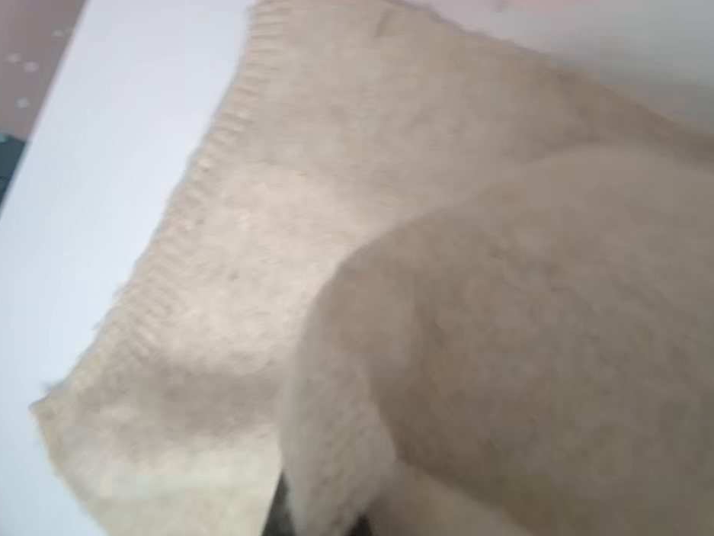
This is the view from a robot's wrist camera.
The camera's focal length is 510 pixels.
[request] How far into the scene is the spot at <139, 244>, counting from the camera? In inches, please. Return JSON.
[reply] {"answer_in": 12.0}
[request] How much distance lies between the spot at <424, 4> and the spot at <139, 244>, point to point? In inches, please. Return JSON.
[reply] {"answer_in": 8.3}
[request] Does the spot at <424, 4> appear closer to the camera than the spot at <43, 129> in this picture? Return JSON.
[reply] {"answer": true}
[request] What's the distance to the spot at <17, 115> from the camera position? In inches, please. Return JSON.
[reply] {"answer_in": 15.1}
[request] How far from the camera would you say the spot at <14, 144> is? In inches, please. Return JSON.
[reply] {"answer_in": 15.4}
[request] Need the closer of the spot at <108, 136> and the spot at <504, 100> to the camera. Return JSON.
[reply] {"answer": "spot at <504, 100>"}
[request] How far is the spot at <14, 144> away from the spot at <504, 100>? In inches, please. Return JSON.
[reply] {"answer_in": 15.1}
